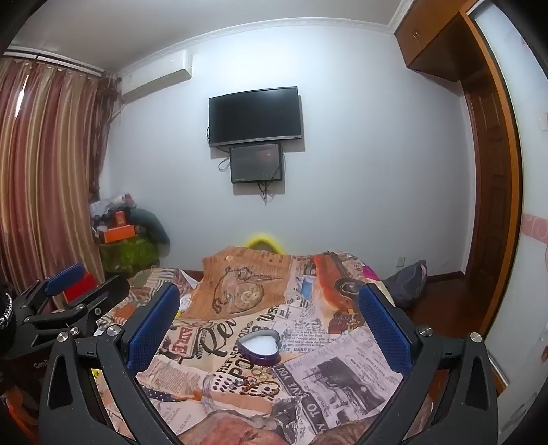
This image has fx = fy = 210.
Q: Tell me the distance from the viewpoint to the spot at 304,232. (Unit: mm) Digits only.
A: 1664
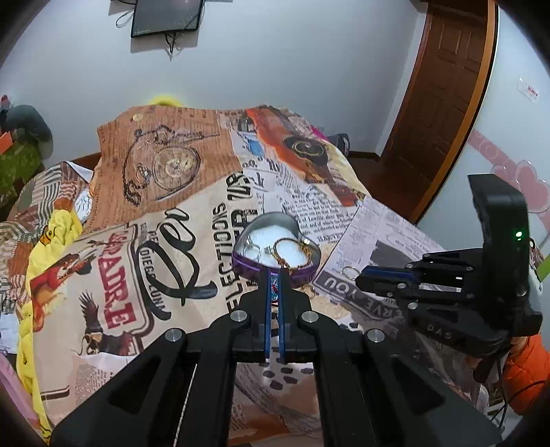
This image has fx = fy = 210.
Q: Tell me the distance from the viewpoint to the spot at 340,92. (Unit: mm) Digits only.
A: 1443
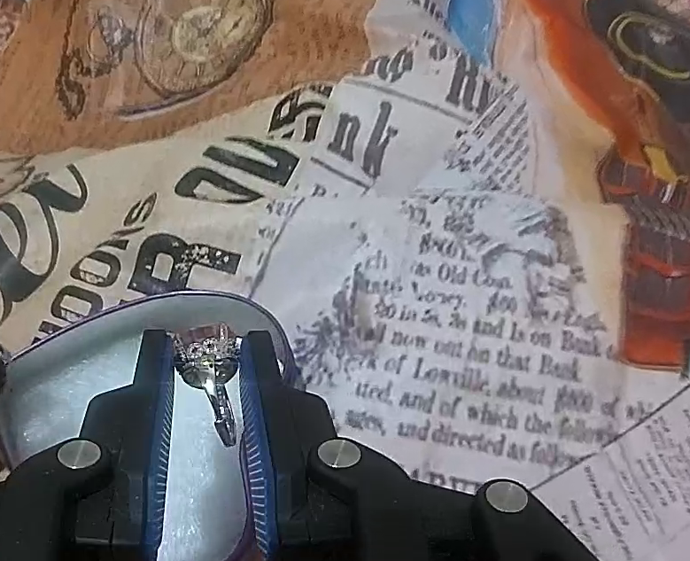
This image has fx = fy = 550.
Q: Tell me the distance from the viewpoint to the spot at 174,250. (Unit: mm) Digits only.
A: 214
